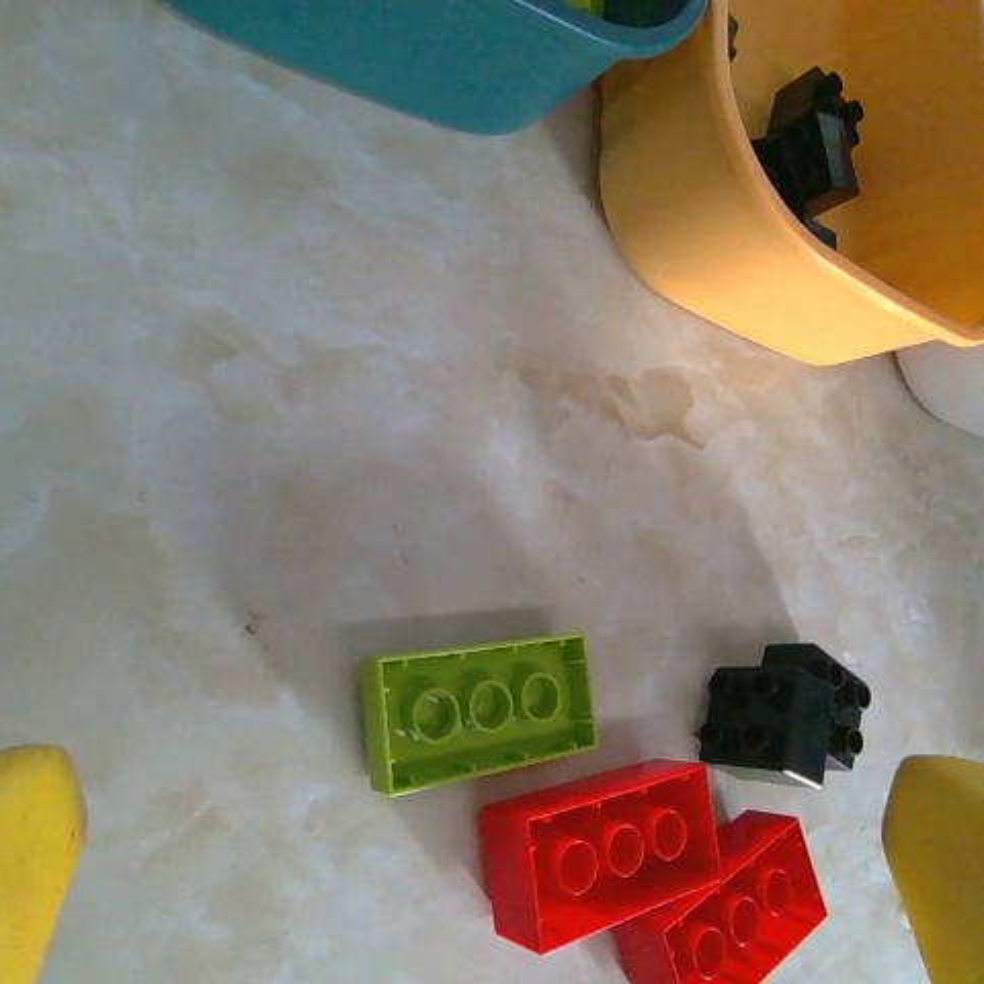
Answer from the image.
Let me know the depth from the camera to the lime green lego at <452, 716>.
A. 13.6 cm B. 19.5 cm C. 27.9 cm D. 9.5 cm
B
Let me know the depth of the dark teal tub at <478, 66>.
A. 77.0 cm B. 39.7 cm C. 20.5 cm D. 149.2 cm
C
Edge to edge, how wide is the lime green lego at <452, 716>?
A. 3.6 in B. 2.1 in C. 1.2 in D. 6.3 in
C
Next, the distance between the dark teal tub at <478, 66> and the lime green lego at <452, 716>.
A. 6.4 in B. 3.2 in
A
